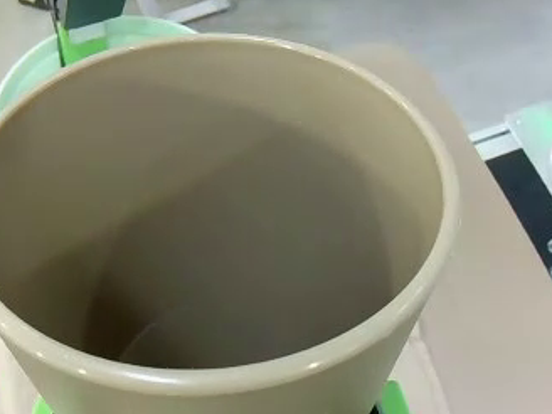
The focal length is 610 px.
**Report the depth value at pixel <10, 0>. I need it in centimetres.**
About 237.4 cm

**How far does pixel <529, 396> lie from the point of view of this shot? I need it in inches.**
About 16.6 in

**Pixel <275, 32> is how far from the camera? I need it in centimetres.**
About 197.0 cm

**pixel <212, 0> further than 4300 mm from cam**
Nope

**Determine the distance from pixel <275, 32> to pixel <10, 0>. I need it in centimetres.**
About 124.8 cm

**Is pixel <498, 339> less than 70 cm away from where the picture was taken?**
Yep

